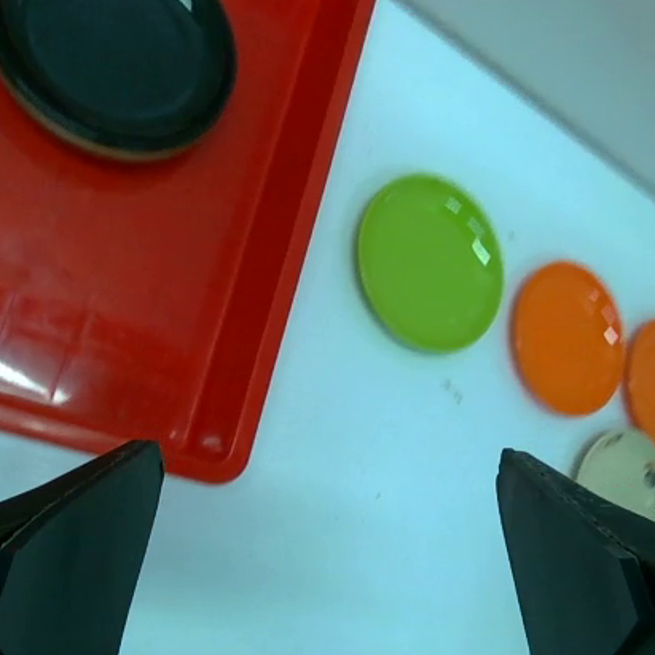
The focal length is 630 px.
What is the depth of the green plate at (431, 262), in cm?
53.9
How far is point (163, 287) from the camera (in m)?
0.42
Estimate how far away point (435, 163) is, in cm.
55.2
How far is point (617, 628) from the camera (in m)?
0.08
